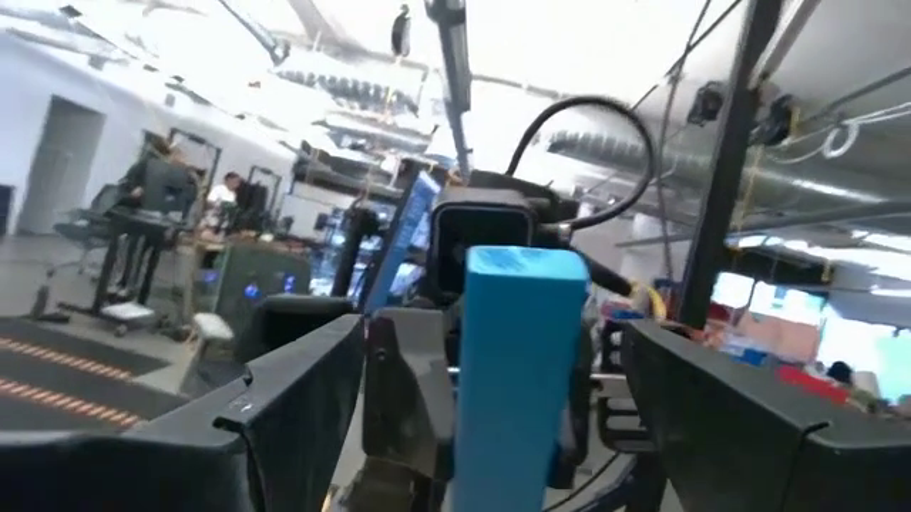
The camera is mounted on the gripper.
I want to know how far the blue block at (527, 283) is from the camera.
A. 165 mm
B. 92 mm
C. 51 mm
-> B
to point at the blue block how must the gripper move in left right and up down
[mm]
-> Right by 3 mm; up by 20 mm
